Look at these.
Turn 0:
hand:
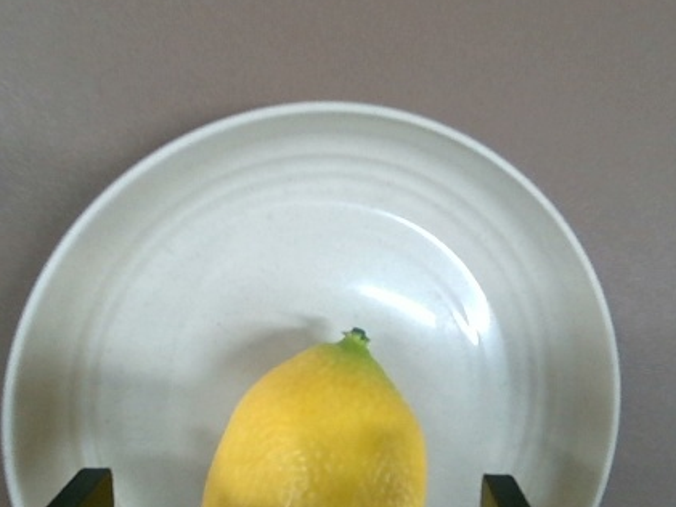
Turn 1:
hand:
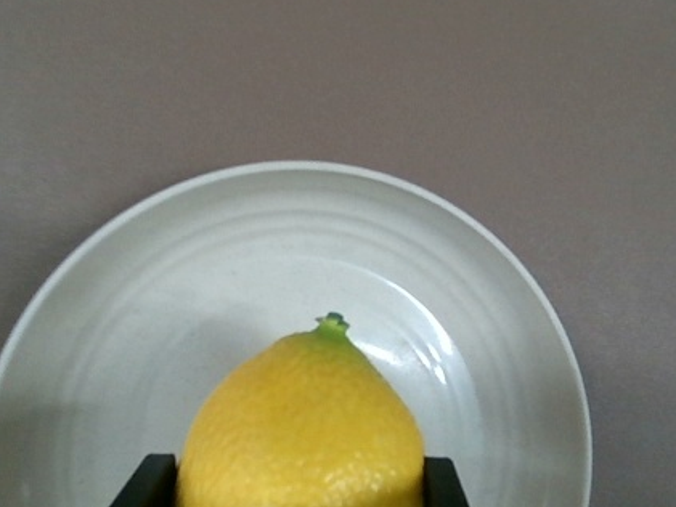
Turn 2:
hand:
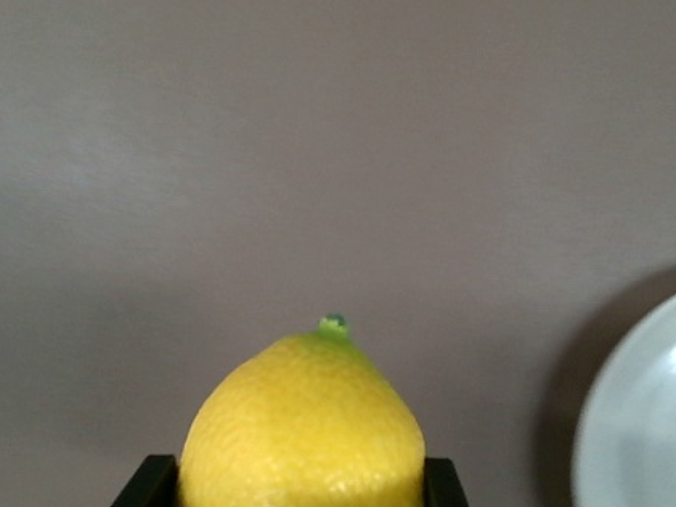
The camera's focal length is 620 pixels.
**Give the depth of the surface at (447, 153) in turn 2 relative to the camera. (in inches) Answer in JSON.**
{"estimate_in": 12.3}

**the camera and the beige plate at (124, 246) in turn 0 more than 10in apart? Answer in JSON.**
{"estimate": false}

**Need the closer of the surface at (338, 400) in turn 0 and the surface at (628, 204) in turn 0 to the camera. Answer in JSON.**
{"estimate": "surface at (338, 400) in turn 0"}

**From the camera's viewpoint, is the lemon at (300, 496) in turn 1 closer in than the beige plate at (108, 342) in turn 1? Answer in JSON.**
{"estimate": true}

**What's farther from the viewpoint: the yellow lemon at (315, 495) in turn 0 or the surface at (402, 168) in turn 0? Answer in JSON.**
{"estimate": "surface at (402, 168) in turn 0"}

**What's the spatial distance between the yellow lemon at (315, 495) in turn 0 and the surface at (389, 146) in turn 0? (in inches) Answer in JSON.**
{"estimate_in": 4.3}

